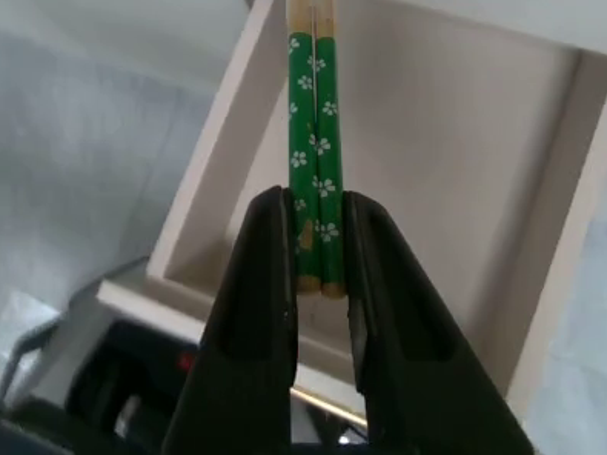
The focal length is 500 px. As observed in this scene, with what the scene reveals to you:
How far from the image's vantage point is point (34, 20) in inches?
32.40

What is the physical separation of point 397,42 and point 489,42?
0.10m

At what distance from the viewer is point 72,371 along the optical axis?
76.2 cm

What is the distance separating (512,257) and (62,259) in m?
0.87

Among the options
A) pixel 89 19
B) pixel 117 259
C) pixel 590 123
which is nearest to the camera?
pixel 590 123

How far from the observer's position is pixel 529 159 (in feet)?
1.79

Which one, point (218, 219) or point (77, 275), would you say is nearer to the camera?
point (218, 219)

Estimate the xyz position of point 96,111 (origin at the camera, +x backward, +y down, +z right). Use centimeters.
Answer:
(-103.9, -24.9, -44.4)

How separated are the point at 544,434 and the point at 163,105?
926 millimetres

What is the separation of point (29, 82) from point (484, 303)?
104.2cm

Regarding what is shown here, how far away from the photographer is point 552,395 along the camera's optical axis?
85.6 cm

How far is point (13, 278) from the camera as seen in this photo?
3.382 ft

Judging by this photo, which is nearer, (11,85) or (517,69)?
(517,69)

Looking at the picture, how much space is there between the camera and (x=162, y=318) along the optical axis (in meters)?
0.41

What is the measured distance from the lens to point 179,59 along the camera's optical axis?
0.77m

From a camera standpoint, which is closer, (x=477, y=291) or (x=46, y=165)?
(x=477, y=291)

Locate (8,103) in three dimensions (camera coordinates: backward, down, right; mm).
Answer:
(-1072, -277, -659)

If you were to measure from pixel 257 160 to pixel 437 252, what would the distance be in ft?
0.74

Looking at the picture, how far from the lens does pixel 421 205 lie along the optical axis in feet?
1.85

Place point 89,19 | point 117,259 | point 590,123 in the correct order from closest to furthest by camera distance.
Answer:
point 590,123 < point 89,19 < point 117,259

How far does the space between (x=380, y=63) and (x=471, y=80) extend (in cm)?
10.2

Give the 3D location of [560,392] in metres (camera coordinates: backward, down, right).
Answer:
(-0.855, 0.276, 0.428)

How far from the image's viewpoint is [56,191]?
40.82 inches
